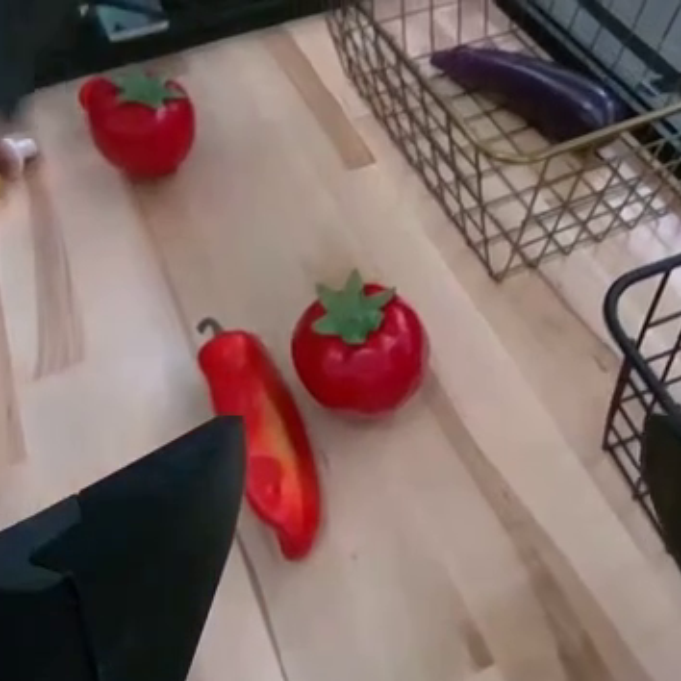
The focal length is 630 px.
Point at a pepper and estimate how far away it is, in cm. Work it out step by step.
Location: (247, 387)
Endpoints: (227, 331), (308, 551)
Apparent size = sqrt((308 - 227)**2 + (551 - 331)**2) = 234 px
Real size ~ 12.1 cm
Depth = focal length * real size / apparent size = 630 * 12.1 / 234 = 32.6 cm
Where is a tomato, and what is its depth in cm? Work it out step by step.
Location: (358, 333)
Endpoints: (331, 409), (391, 288)
Apparent size = sqrt((391 - 331)**2 + (409 - 288)**2) = 135 px
Real size ~ 6.7 cm
Depth = focal length * real size / apparent size = 630 * 6.7 / 135 = 31.3 cm
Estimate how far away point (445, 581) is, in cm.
29.6
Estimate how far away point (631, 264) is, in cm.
40.1
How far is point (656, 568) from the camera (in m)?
0.298
